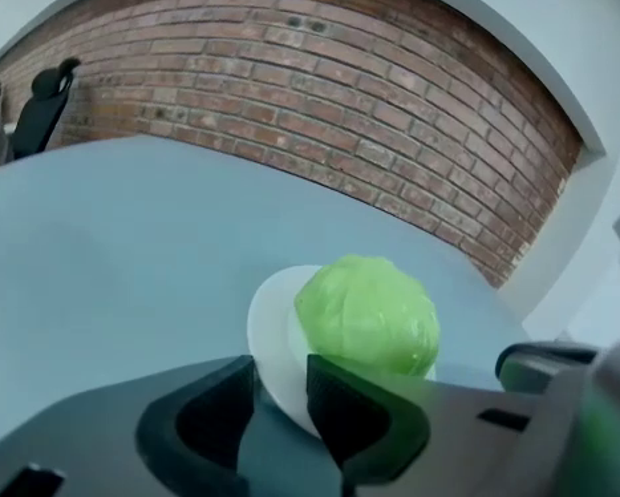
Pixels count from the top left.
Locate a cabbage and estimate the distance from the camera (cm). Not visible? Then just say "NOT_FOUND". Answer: (369, 314), 10.2 cm
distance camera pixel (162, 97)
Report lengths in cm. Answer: 48.3 cm, roughly.
